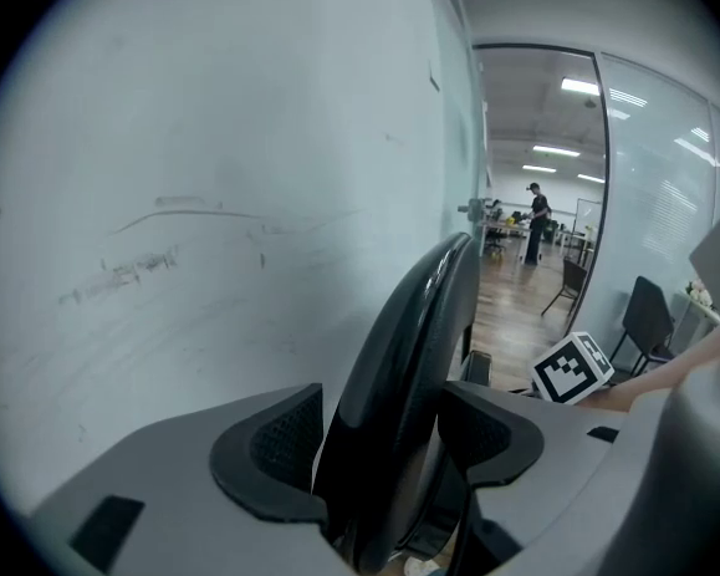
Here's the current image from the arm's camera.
Query: Tell me how far into the scene the spot at (501, 149) sits, measured from the camera.
A. 2.21 m B. 0.79 m C. 3.68 m D. 1.32 m
Result: C
Query: The spot at (530, 249) is further than the spot at (373, 219) by how much?
A. 5.44 m B. 2.62 m C. 11.29 m
Result: B
Query: Estimate depth: the spot at (496, 232).
A. 3.96 m B. 6.12 m
Result: A
Query: Which of the two, the spot at (503, 163) or the spot at (244, 167), is further from the camera?
A. the spot at (503, 163) B. the spot at (244, 167)
Result: A
Query: How far is the spot at (243, 280) away from the spot at (501, 149)?
A. 29.15 m B. 6.53 m C. 13.80 m
Result: B
Query: At what distance from the camera does the spot at (243, 280) appear?
A. 0.17 m B. 0.12 m
Result: A
